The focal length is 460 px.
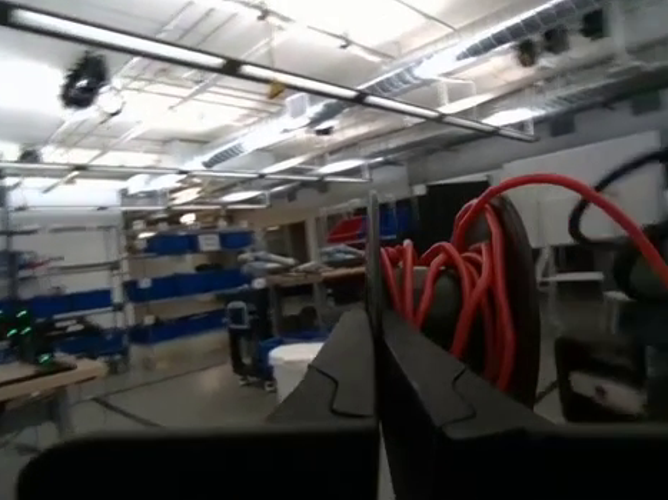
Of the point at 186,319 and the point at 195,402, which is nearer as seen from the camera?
the point at 195,402

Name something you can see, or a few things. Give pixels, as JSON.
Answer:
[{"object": "red coils", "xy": [471, 303]}]

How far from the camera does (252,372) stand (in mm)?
3975

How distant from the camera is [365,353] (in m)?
0.080

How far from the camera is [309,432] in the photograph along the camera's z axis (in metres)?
0.038

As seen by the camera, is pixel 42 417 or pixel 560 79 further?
pixel 560 79

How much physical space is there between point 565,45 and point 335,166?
10.032 feet

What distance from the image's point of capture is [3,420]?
2026 mm

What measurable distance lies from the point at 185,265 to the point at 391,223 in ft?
7.791

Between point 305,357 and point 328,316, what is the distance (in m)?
1.196

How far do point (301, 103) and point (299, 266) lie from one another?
1942mm

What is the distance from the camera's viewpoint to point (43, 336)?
235.5cm

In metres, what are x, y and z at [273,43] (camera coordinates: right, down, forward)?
(-0.503, -1.733, 3.885)

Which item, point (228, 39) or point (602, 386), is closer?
point (602, 386)

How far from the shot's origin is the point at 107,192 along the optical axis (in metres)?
5.491

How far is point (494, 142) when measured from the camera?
17.630 feet

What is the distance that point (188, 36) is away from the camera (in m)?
3.711

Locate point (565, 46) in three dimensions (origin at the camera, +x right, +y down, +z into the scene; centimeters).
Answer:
(199.9, -175.8, 393.5)
